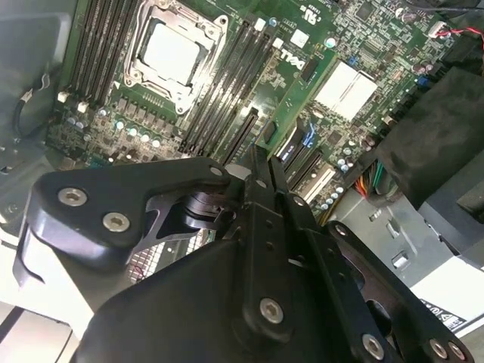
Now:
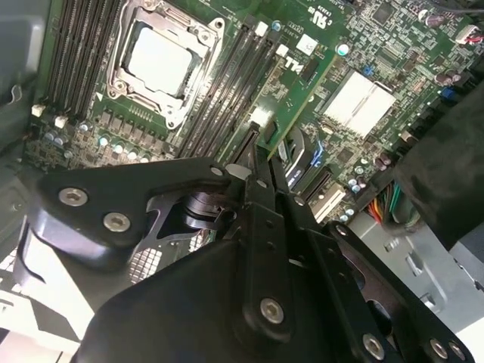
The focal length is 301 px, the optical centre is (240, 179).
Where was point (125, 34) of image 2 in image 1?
[141, 29]
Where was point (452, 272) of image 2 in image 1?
[422, 231]
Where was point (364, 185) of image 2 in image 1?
[351, 164]
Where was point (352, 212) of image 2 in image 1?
[341, 189]
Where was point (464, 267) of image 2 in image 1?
[431, 225]
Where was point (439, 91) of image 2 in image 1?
[415, 80]
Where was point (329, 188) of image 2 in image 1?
[321, 168]
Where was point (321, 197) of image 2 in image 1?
[313, 175]
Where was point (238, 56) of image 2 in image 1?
[240, 48]
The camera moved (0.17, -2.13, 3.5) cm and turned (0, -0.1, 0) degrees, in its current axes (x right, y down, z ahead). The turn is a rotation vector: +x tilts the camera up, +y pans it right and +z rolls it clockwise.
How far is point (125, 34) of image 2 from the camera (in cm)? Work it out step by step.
In image 1: (141, 29)
Lens distortion: small
Corrected for the turn = (141, 29) rotated by (0, 0.1, 0) degrees = (142, 29)
Shift in x = 142 - 125 = 17 px
Pixels from centre = 142 - 240 = -98 px
Depth = (focal length * move right - pixels from centre * move ahead) / shift = (301 * 0.17 - (-98) * 3.5) / 17 = (51.17 - (-343)) / 17 = 394.17 / 17 = 23.2 cm
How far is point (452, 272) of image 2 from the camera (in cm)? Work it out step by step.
In image 1: (422, 231)
Lens distortion: small
Corrected for the turn = (422, 231) rotated by (0, 0.1, 0) degrees = (423, 231)
Shift in y = 231 - 272 = -41 px
Pixels from centre = 231 - 179 = 52 px
Depth = (focal length * move down - pixels from centre * move ahead) / shift = (301 * (-2.13) - 52 * 3.5) / (-41) = (-641.13 - 182) / (-41) = -823.13 / (-41) = 20.1 cm
